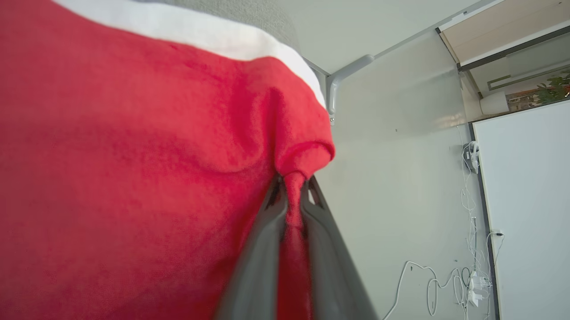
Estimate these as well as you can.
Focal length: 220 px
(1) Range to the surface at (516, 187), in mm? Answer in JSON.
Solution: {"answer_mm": 2374}
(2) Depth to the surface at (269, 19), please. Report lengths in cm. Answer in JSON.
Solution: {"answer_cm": 26.4}
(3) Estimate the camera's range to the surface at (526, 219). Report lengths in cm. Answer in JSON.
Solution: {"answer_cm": 225.0}
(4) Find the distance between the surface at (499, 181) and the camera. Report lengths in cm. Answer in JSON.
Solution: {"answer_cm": 251.8}
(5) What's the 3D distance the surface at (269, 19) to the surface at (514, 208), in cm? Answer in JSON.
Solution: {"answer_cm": 341.0}
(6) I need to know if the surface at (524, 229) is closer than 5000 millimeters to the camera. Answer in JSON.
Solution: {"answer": true}
